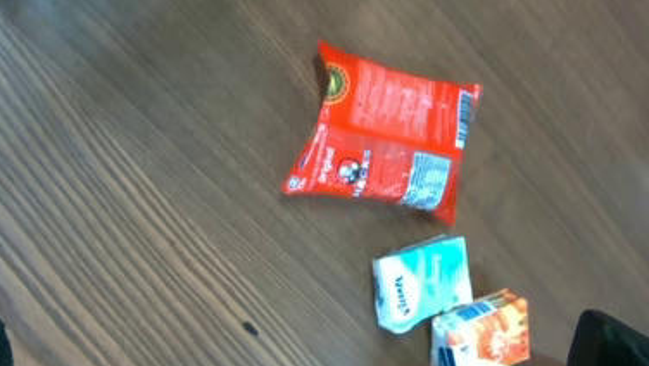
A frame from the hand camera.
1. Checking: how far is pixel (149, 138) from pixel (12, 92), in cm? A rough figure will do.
9 centimetres
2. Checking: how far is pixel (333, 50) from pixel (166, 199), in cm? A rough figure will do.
15 centimetres
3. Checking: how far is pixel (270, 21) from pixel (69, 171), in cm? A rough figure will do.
17 centimetres
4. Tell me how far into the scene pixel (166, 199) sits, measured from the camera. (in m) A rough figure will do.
0.37 metres
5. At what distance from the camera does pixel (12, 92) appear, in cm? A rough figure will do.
33 centimetres
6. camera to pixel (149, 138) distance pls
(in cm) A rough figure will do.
36 centimetres
